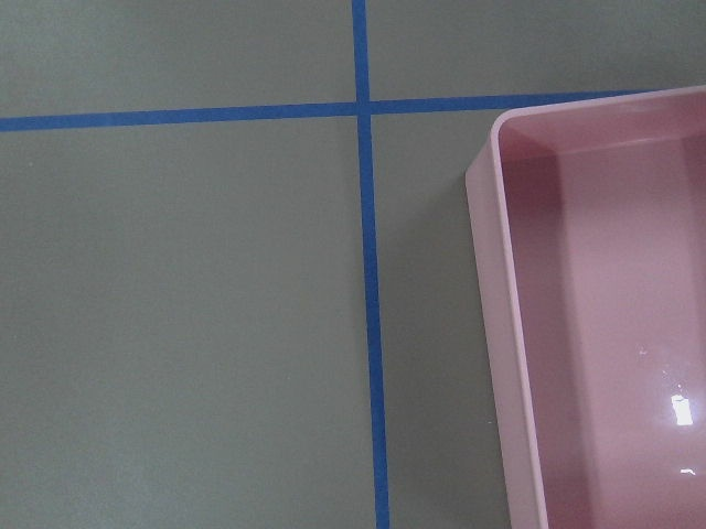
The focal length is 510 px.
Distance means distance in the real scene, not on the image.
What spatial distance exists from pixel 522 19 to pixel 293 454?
36.7 centimetres

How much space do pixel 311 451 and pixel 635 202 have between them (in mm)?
303

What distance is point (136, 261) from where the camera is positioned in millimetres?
378

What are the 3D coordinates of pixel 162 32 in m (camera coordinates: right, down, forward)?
(-0.141, -0.174, 0.378)

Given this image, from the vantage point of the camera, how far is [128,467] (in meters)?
0.38

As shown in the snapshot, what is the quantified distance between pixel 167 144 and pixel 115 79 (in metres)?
0.06

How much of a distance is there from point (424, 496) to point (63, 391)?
277mm

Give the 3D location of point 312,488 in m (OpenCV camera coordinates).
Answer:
(-0.030, 0.164, 0.379)

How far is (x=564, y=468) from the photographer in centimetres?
37.9

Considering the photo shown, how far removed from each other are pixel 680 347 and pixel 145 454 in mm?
404

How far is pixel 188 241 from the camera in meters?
0.38

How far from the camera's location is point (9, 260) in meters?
0.38

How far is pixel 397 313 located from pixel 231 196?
0.494ft

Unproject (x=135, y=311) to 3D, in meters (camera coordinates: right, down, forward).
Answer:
(-0.161, 0.032, 0.377)

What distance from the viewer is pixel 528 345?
0.38m

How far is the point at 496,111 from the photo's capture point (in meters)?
0.38

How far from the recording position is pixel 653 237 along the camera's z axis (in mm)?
380

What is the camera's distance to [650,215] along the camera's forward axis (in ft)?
1.25
